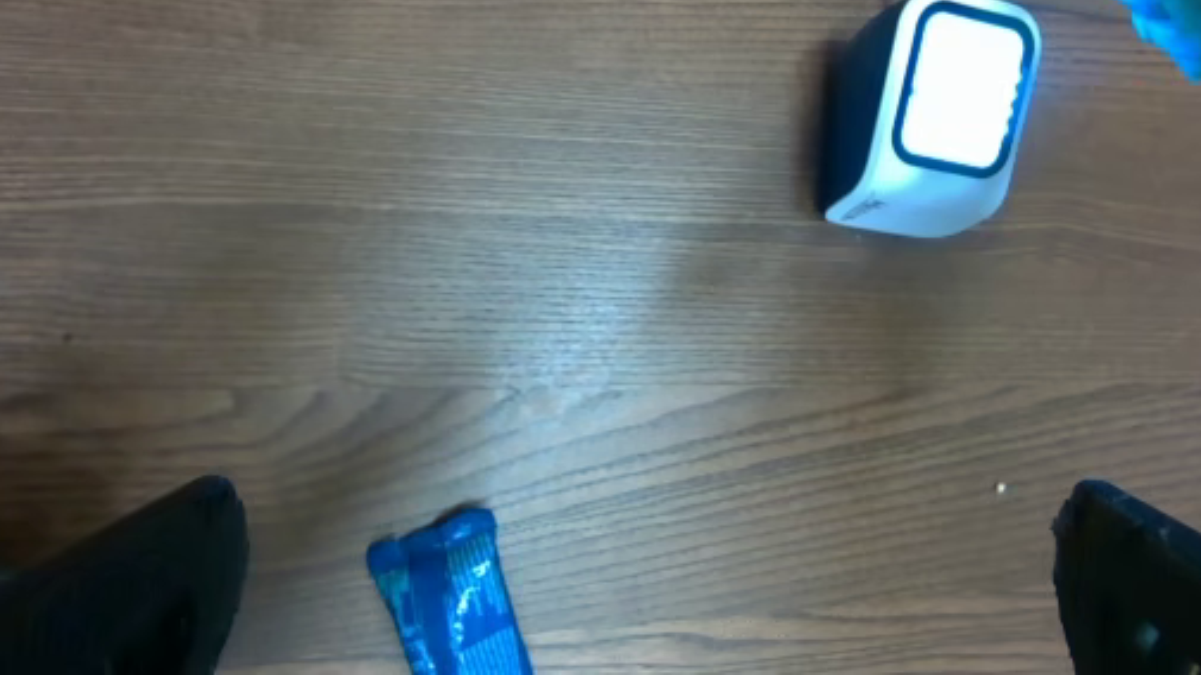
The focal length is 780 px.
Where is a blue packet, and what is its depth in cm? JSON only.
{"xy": [434, 569], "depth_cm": 35.5}
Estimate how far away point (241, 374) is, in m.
0.361
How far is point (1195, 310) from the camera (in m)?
0.531
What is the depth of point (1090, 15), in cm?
54.6
